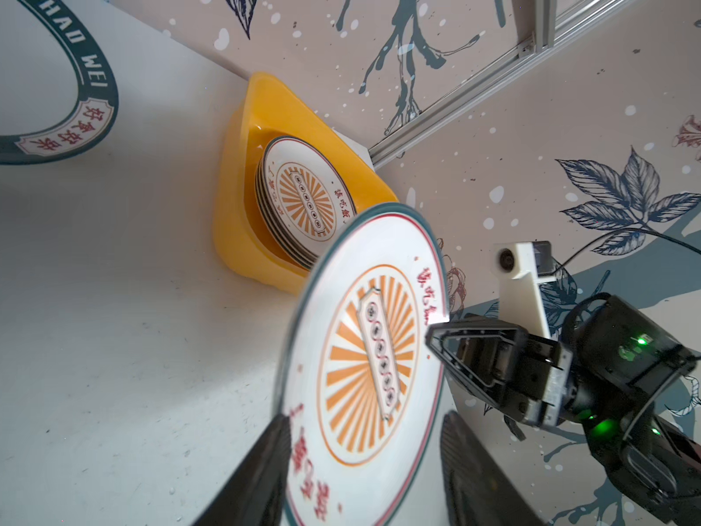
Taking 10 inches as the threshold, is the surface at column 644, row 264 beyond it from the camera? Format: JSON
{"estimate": true}

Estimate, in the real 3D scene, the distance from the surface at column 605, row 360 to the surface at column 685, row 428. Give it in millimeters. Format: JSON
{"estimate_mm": 446}

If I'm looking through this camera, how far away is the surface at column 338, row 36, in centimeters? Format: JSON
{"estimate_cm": 45.1}

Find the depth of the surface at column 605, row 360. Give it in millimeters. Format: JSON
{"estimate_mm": 253}

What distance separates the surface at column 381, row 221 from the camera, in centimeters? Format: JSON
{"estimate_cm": 16.8}

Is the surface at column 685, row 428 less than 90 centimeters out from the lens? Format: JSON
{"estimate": true}

